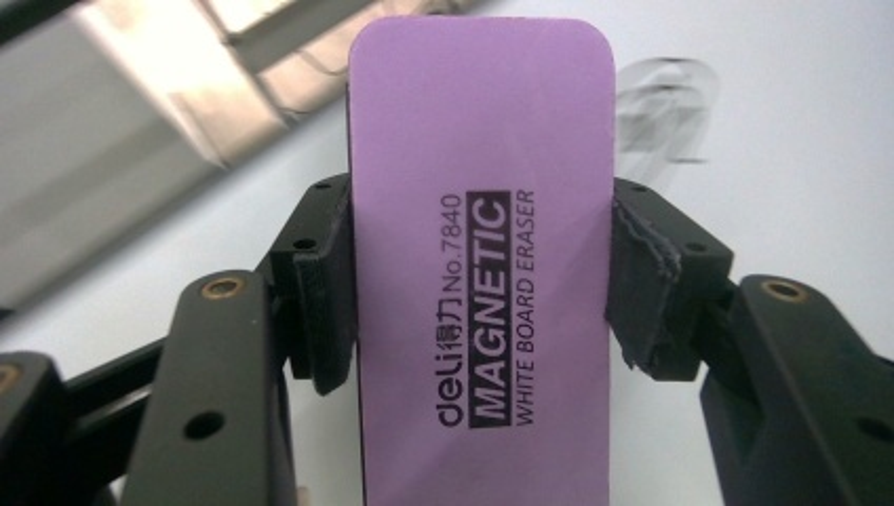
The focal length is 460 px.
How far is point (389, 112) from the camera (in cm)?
9.6
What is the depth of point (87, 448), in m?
0.065
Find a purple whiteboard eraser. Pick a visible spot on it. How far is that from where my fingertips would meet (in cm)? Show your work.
Where the fingertips would meet: at (467, 233), depth ≈ 10.8 cm
Purple whiteboard eraser: at (481, 106), depth ≈ 9.8 cm
Forward = object depth − fingertip depth = 9.8 − 10.8 = -1.0 cm
Right of the fingertips ≈ 0.3 cm
Down from the fingertips ≈ -2.7 cm
Straight-line distance = √(forward² + right² + down²) = √((-1.0)² + 0.3² + (-2.7)²) = 2.9 cm
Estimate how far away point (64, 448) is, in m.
0.063
